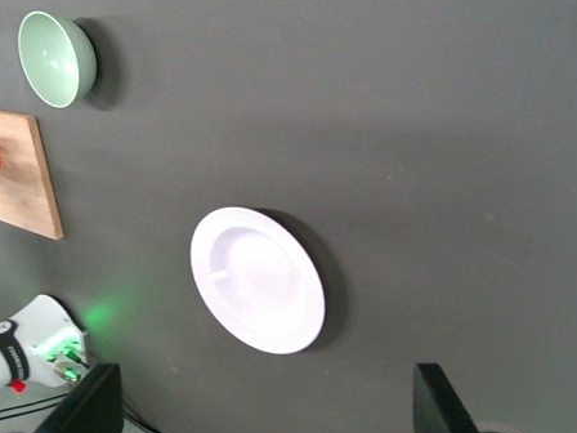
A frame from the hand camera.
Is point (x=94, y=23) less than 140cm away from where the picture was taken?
Yep.
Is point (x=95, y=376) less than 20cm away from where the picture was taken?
Yep.
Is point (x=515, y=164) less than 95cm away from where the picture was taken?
Yep.
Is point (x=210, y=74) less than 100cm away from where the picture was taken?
Yep.
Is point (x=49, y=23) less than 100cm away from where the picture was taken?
Yep.
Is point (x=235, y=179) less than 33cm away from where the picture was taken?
Nope.
